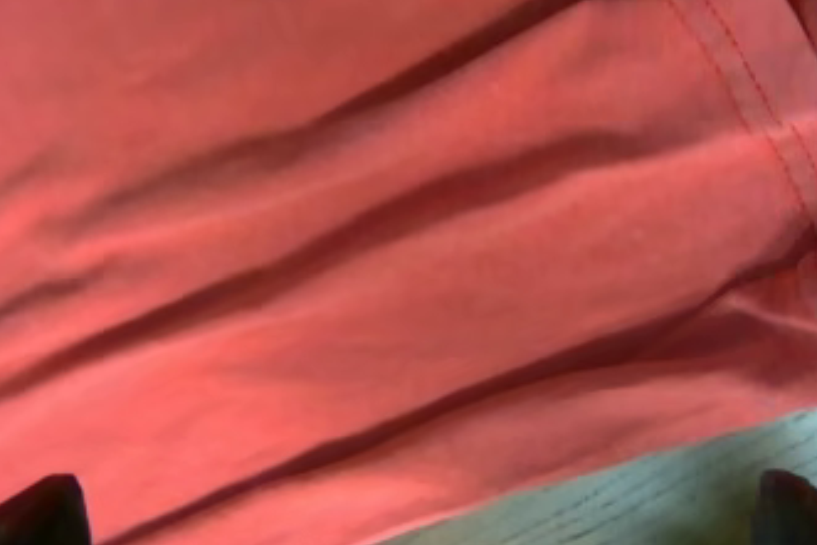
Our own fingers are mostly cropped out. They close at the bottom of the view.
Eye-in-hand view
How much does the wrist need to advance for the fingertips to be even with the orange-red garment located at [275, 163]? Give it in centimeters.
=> roughly 15cm
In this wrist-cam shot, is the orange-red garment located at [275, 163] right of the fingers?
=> nope
